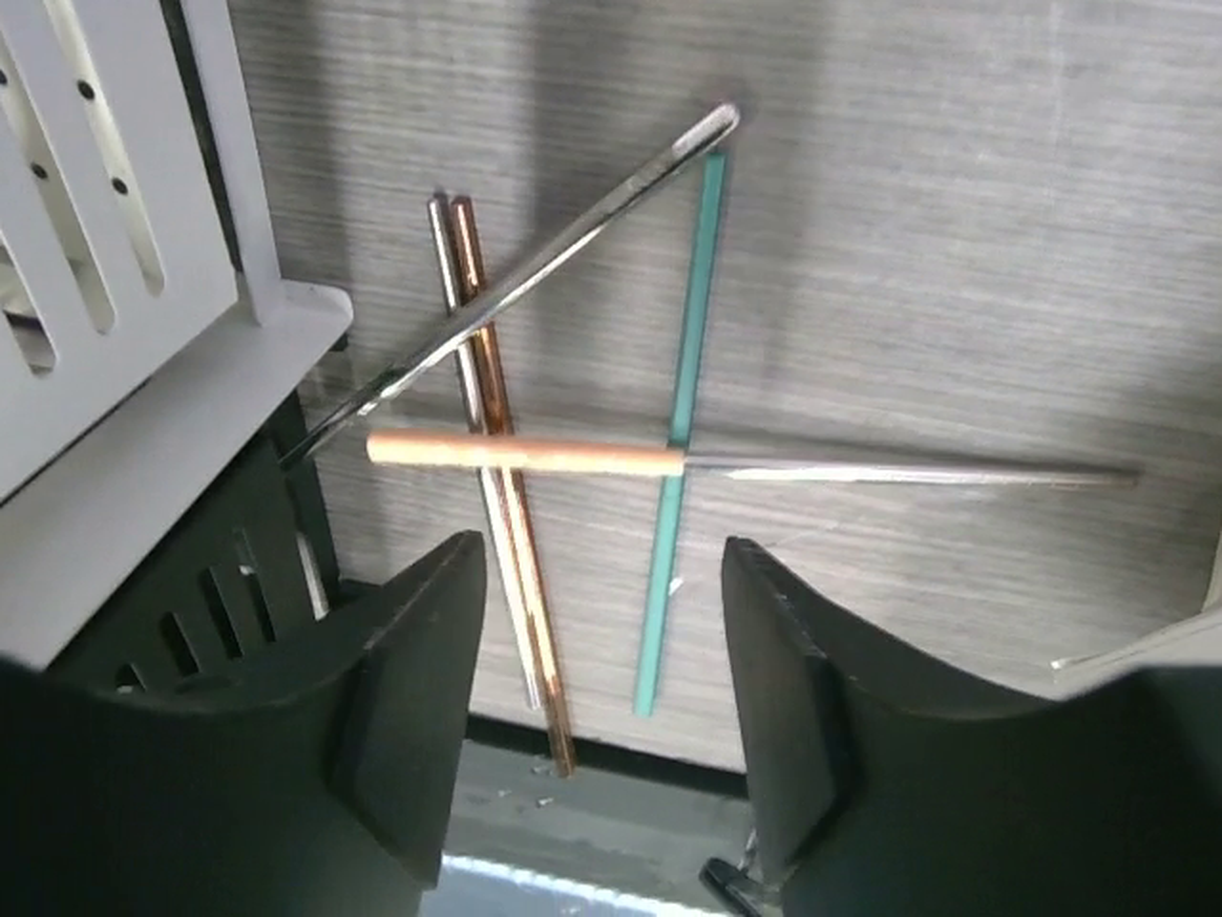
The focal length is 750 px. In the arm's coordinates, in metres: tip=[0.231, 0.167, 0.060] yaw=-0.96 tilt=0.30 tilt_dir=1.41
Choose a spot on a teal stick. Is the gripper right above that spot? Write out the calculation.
Teal stick: at (715, 167)
Where the gripper would land: (644, 417)
Gap right in the image ≈ 0.011 m
Gap up in the image ≈ 0.062 m
Image right, in the arm's axes = (cos(yaw), sin(yaw)) = (cos(-0.96), sin(-0.96)) = (0.574, -0.819)
Image up, in the arm's axes = (-sin(yaw), cos(yaw)) = (0.819, 0.574)
Move = gap right * image right + gap up * image up = 0.011 * (0.574, -0.819) + 0.062 * (0.819, 0.574) = (0.057, 0.027) m
New position = tip + move = (0.231, 0.167) + (0.057, 0.027) = (0.288, 0.194) m
Distance to move = sqrt(0.057^2 + 0.027^2) = 0.063 m
Lined up (within 0.02 m)? 0.063 >= 0.02, so no
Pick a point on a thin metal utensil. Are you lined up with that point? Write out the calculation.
Thin metal utensil: at (722, 119)
Where the gripper would land: (644, 417)
Gap right in the image ≈ 0.012 m
Gap up in the image ≈ 0.071 m
Image right, in the arm's axes = (cos(yaw), sin(yaw)) = (cos(-0.96), sin(-0.96)) = (0.574, -0.819)
Image up, in the arm's axes = (-sin(yaw), cos(yaw)) = (0.819, 0.574)
Move = gap right * image right + gap up * image up = 0.012 * (0.574, -0.819) + 0.071 * (0.819, 0.574) = (0.065, 0.031) m
New position = tip + move = (0.231, 0.167) + (0.065, 0.031) = (0.296, 0.198) m
Distance to move = sqrt(0.065^2 + 0.031^2) = 0.072 m
Lined up (within 0.02 m)? 0.072 >= 0.02, so no
